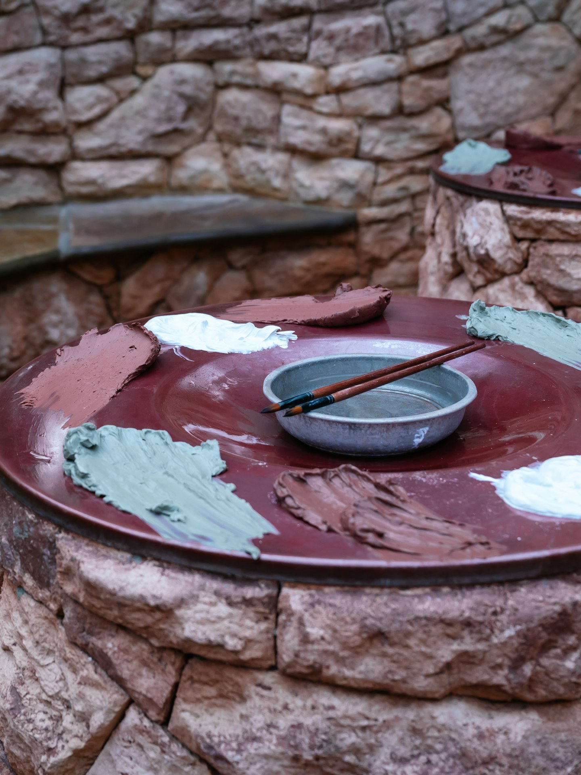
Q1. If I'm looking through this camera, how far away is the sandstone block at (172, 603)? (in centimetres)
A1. about 98.3 centimetres

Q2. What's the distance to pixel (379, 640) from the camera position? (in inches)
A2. about 37.9 inches

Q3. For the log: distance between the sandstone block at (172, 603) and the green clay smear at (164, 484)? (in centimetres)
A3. about 11.3 centimetres

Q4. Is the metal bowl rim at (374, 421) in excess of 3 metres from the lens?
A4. no

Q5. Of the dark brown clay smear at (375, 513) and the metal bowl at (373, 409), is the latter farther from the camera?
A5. yes

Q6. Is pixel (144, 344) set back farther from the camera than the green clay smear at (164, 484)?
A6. yes

